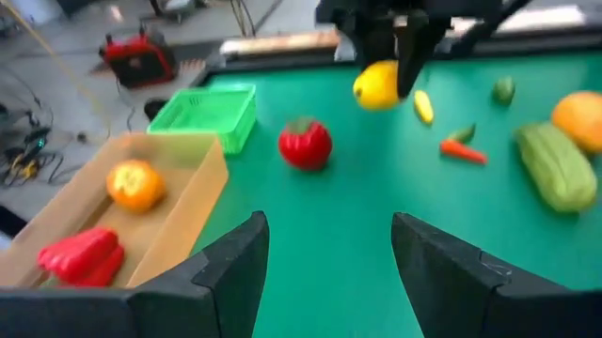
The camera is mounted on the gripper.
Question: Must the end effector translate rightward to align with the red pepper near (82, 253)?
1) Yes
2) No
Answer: 2

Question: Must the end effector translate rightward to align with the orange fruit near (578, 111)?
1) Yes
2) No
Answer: 1

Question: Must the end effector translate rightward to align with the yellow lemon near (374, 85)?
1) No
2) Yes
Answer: 2

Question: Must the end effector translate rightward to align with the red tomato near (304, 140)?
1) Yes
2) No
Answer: 2

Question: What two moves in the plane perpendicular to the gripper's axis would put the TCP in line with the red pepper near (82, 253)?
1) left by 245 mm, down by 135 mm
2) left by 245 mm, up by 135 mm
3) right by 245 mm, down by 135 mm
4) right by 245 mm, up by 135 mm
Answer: 1

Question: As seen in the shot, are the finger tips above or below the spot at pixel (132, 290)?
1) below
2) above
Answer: 2

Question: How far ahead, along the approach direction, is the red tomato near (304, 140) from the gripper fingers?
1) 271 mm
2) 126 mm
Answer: 1

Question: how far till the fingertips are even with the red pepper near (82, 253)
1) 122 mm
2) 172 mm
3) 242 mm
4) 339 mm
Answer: 2

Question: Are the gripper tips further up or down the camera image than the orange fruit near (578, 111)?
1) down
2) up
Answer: 1

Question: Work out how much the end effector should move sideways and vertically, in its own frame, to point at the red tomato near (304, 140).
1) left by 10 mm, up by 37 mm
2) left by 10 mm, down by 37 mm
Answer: 2

